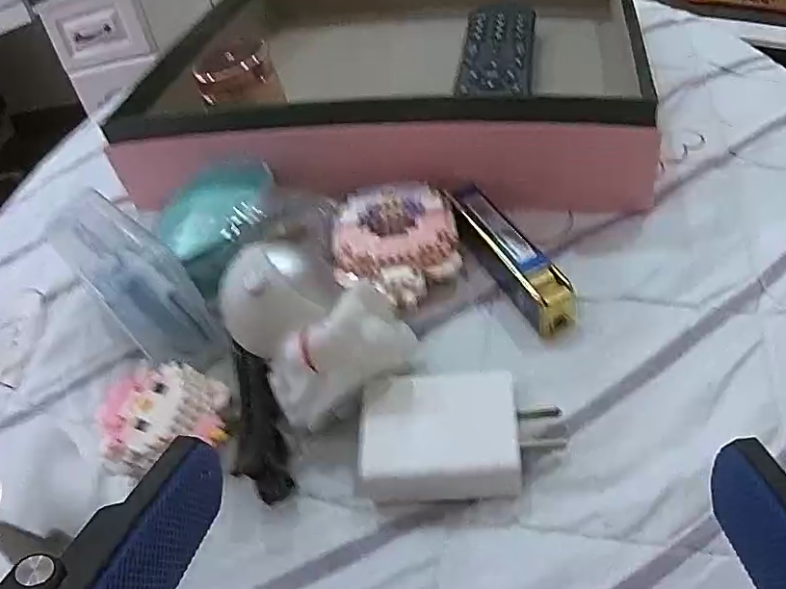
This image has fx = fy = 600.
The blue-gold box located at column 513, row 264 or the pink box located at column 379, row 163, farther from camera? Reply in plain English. The pink box is farther.
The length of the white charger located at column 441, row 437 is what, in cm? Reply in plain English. About 6.8 cm.
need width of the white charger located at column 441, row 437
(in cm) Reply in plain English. I'd put it at 4.2 cm.
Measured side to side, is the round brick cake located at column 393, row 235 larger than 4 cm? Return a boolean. True
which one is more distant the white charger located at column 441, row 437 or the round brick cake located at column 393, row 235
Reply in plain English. The round brick cake is more distant.
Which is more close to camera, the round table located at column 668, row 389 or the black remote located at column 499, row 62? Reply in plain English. Should be the round table.
